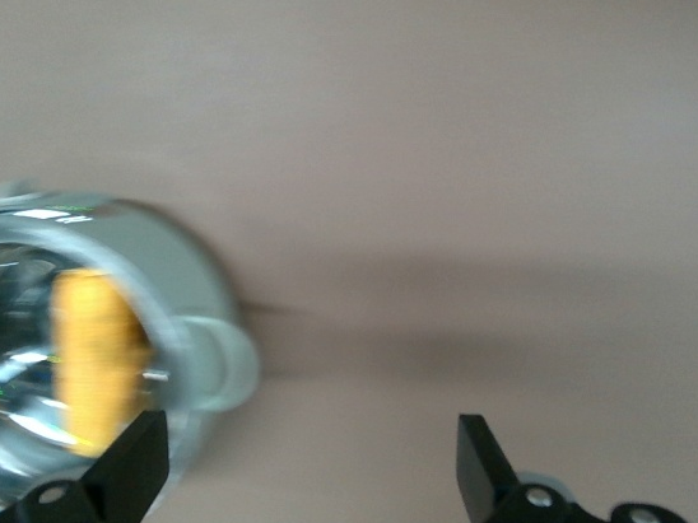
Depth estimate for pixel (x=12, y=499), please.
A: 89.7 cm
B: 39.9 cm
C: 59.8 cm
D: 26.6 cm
B
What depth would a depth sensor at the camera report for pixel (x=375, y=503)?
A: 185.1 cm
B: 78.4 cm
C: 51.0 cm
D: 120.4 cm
C
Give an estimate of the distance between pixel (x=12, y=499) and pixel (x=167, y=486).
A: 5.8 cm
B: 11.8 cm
B
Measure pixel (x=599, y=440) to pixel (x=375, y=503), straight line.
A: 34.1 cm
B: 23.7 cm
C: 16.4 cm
B
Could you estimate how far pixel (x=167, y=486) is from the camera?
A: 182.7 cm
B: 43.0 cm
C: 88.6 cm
B
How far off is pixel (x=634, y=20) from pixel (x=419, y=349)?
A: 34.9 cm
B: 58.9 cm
A
